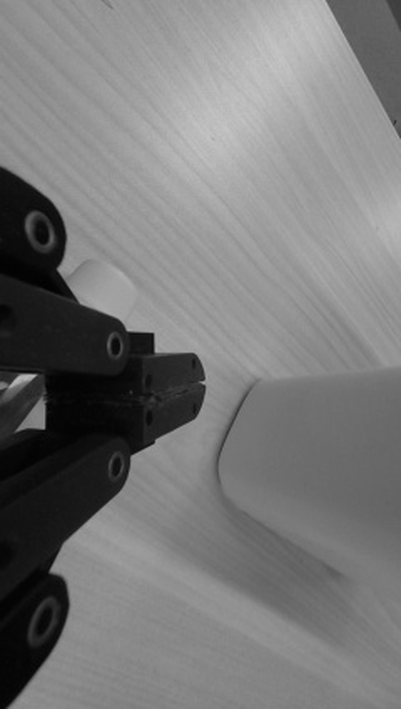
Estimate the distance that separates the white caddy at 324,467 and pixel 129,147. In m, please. About 0.168 metres.
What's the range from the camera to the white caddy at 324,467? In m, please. About 0.132 metres.
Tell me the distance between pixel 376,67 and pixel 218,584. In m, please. About 2.189 metres.
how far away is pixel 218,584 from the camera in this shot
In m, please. About 0.176 metres.
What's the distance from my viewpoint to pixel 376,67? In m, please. About 1.641 metres.
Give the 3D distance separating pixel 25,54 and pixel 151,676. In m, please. About 0.270 metres.
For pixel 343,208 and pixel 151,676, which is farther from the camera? Pixel 343,208.
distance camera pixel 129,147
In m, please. About 0.175 metres.
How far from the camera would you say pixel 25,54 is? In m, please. About 0.153 metres.
